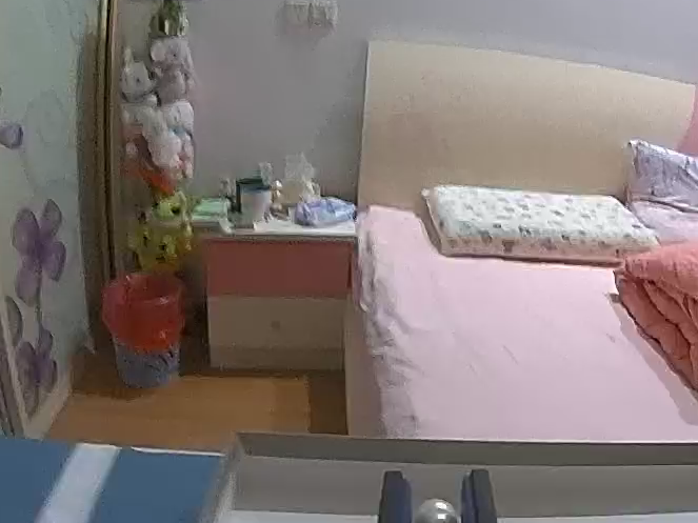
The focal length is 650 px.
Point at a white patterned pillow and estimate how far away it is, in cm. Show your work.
Pixel: (581, 228)
Edge pixels: (433, 219), (653, 233)
Apparent size = √((653 − 433)² + (233 − 219)²) = 220 px
True size ≈ 65.7 cm
Depth = focal length × true size / apparent size = 650 × 65.7 / 220 = 194.1 cm
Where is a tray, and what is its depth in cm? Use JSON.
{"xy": [639, 519], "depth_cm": 34.5}
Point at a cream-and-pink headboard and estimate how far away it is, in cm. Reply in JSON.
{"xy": [446, 115], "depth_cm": 202.3}
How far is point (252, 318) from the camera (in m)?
1.900
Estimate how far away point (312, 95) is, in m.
1.994
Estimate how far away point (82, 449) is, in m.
0.349
